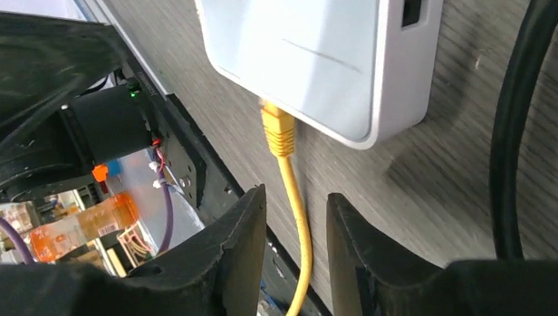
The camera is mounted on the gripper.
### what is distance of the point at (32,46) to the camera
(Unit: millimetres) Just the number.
104

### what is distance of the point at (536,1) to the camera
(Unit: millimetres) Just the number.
73

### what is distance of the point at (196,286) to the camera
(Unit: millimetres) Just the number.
58

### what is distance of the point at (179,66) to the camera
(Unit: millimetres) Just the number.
281

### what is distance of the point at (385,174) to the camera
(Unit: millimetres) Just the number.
142

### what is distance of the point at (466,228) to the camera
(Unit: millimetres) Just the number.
120

